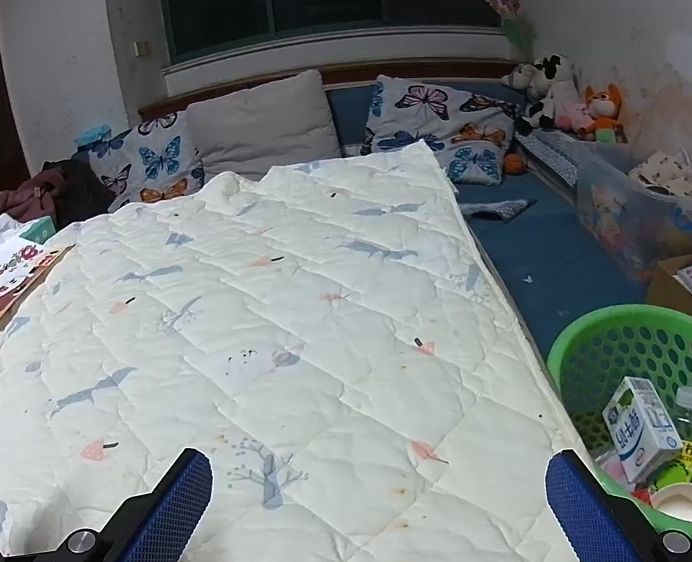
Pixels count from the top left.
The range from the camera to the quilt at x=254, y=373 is 0.31 meters.
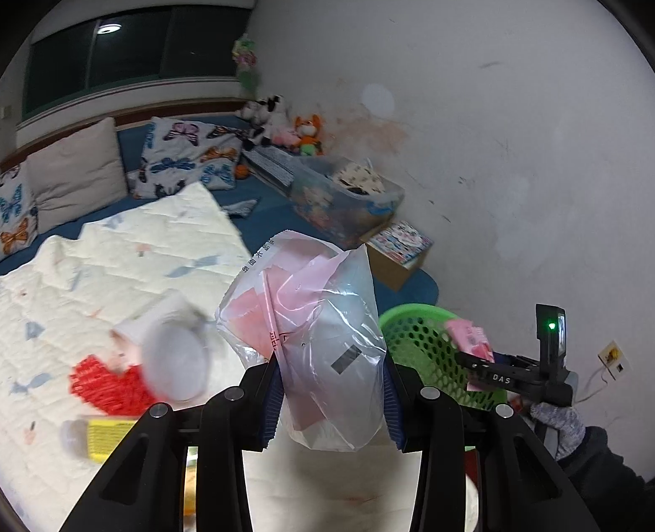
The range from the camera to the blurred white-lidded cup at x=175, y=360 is 0.20 meters.
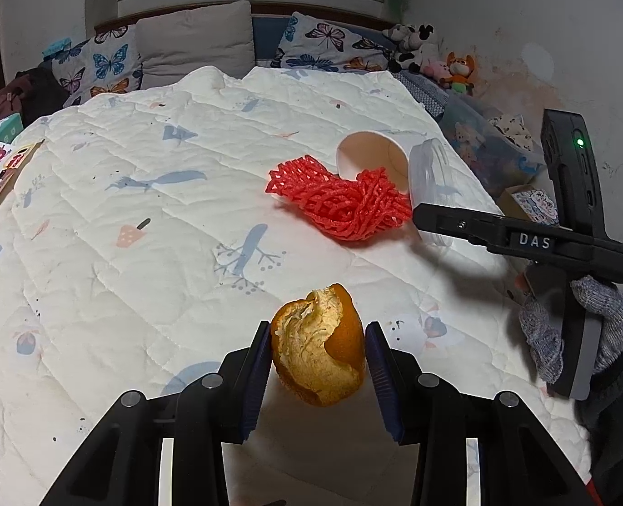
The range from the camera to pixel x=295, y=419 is 0.13 meters.
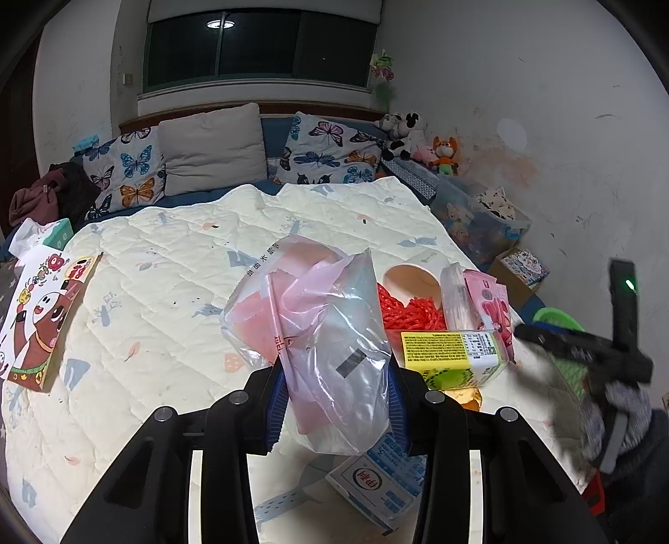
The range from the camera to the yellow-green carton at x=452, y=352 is 0.20 meters.
